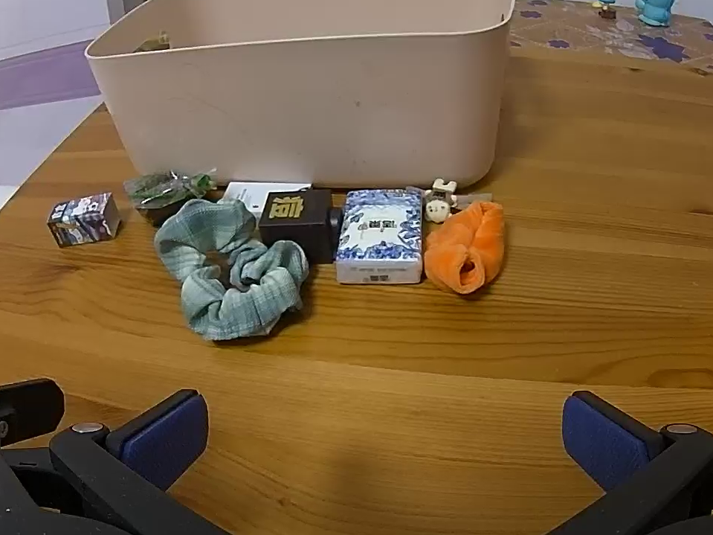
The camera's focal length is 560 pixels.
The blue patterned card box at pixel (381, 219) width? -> 47 millimeters
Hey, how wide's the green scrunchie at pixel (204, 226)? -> 67 millimeters
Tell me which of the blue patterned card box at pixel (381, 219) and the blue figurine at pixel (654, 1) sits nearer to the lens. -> the blue patterned card box
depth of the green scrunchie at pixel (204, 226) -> 307 millimeters
